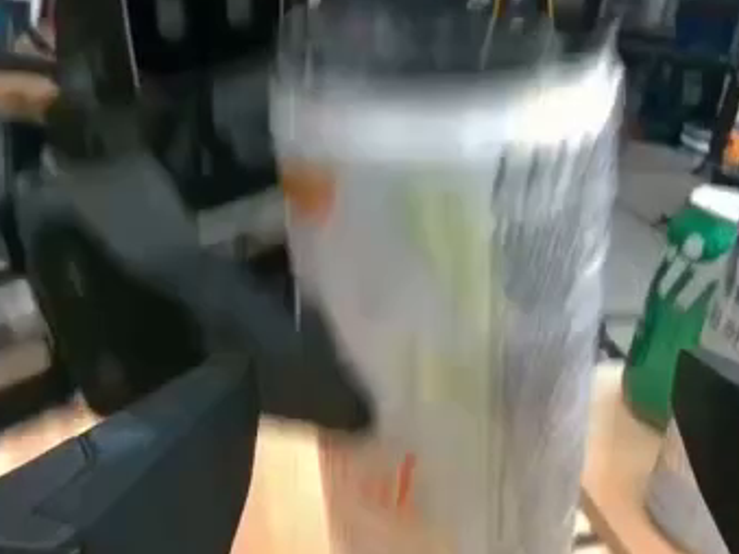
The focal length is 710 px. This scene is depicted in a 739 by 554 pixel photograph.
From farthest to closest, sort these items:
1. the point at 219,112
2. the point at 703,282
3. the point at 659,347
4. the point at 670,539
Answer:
the point at 659,347
the point at 703,282
the point at 670,539
the point at 219,112

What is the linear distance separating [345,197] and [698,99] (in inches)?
193.08

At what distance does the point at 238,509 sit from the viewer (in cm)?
9.8

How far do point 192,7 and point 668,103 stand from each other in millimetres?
4860

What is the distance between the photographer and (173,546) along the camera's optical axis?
78mm

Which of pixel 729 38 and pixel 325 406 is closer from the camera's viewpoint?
pixel 325 406

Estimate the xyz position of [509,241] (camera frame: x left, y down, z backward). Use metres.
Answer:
(-0.021, -0.005, -0.104)

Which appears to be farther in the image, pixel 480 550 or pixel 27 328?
pixel 27 328

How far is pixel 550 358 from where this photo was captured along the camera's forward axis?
116 mm

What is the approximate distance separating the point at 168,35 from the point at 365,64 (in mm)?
96

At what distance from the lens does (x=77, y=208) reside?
5.78 inches

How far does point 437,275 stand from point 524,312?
0.62 inches

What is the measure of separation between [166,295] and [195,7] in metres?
0.085

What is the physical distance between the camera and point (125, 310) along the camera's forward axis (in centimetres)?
15.0

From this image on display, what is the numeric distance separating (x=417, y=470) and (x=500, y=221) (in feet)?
0.154

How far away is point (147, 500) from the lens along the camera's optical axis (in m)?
0.072

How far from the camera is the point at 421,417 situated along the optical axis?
0.118 meters

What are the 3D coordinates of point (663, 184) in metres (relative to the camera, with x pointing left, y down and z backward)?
(-1.953, -0.614, -4.558)

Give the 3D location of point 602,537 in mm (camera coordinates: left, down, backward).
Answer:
(-103, 115, -307)

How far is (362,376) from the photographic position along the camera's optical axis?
118mm

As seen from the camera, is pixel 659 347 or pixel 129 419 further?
pixel 659 347

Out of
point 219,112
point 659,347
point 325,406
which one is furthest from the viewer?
point 659,347

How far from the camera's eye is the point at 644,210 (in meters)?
4.078
